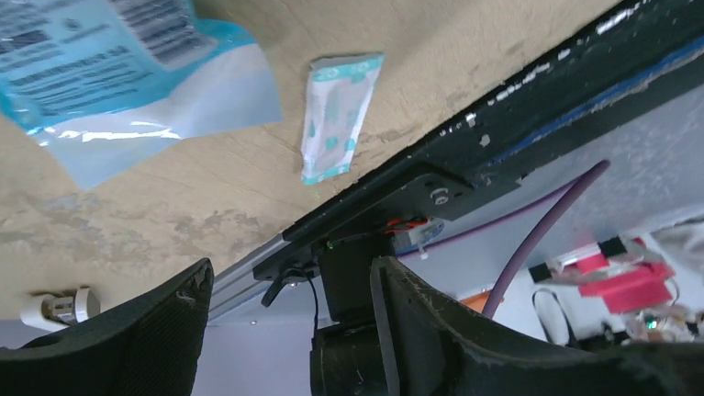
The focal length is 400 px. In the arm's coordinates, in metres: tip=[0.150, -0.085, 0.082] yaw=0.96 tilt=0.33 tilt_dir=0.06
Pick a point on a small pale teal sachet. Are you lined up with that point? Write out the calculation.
Small pale teal sachet: at (342, 75)
Where the gripper would land: (270, 112)
Offset right in the image ≈ 0.031 m
Offset up in the image ≈ 0.022 m
Image right, in the arm's axes = (cos(yaw), sin(yaw)) = (cos(0.96), sin(0.96)) = (0.574, 0.819)
Image up, in the arm's axes = (-sin(yaw), cos(yaw)) = (-0.819, 0.574)
Move = offset right · image right + offset up · image up = 0.031 · (0.574, 0.819) + 0.022 · (-0.819, 0.574) = (0.000, 0.038) m
Goal = tip + move = (0.150, -0.085) + (0.000, 0.038) = (0.150, -0.047) m
Distance to move = √(0.000² + 0.038²) = 0.038 m
Lined up (within 0.02 m)? 0.038 ≥ 0.02, so no
